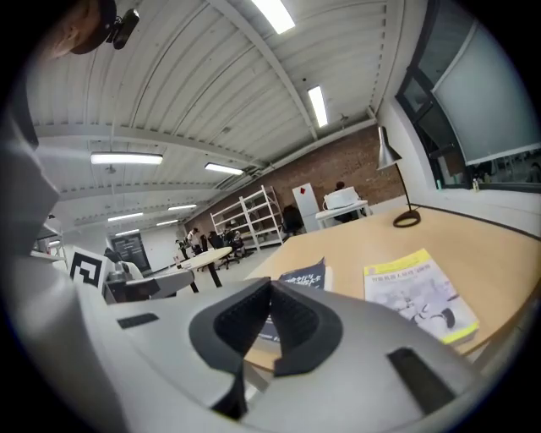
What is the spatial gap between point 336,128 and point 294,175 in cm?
198.5

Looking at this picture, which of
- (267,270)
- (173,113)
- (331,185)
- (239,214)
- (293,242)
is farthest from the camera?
(239,214)

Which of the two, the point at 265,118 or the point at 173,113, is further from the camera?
the point at 265,118

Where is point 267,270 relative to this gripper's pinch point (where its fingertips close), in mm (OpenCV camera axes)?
(-2, 221, 495)

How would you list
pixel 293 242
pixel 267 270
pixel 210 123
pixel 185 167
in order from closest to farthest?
pixel 267 270 < pixel 293 242 < pixel 210 123 < pixel 185 167

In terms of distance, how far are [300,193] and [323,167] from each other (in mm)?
1160

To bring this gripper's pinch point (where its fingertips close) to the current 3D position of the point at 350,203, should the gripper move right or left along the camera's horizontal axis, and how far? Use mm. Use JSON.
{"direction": "right", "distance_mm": 1257}

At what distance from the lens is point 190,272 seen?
180 millimetres

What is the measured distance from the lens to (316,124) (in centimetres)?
280.8

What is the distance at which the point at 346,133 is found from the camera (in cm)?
282.3

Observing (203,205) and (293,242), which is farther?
(203,205)

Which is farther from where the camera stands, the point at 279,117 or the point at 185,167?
the point at 185,167

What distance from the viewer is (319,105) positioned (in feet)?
5.539

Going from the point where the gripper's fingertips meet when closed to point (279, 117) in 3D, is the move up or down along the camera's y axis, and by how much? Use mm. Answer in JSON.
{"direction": "up", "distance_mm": 2091}

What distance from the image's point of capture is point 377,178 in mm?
2829

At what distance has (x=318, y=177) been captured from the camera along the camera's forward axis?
3.673m

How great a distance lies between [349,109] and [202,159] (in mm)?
3885

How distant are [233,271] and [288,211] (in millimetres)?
2398

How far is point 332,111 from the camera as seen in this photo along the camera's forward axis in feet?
7.576

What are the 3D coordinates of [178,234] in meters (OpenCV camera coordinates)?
(-4.413, 0.959, 5.404)

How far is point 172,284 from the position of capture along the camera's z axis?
149 mm

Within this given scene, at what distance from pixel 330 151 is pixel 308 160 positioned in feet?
2.431

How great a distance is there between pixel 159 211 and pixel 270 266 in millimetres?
5765

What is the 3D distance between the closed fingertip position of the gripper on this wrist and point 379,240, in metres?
0.577

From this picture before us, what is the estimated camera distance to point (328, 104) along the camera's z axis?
2.074 metres

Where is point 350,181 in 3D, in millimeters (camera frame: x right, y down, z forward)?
(2323, -966, 3227)

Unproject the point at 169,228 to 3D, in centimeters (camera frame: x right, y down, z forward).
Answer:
(-474.0, 65.2, 511.7)
